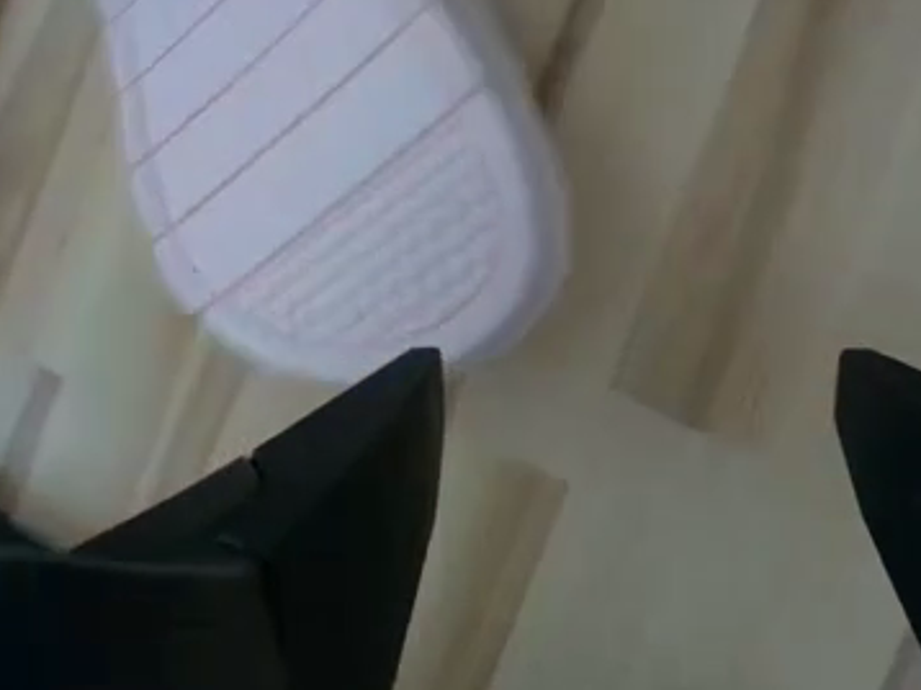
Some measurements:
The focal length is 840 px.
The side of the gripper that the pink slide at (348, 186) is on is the left.
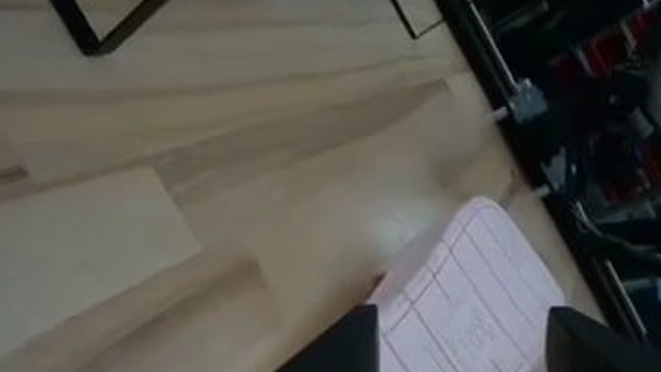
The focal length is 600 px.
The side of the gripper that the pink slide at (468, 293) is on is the right.
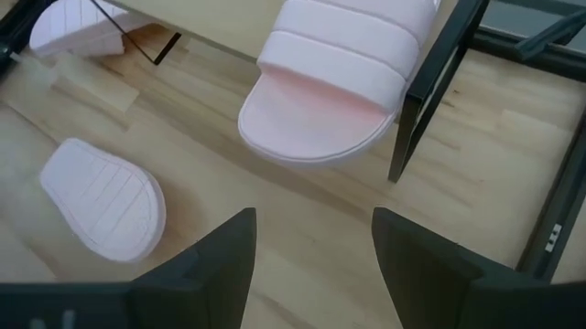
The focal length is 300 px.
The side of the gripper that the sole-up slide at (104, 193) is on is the left.
